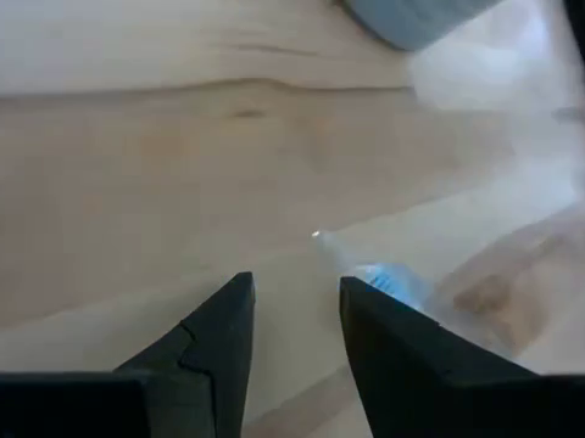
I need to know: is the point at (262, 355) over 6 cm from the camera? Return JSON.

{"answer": true}

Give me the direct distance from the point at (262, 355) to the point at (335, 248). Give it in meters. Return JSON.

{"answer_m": 0.047}

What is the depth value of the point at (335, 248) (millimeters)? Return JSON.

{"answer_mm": 142}

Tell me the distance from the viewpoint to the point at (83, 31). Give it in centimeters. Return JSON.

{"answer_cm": 10.0}

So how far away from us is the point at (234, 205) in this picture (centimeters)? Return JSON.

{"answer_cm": 11.9}

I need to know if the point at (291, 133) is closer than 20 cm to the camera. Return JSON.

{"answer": true}

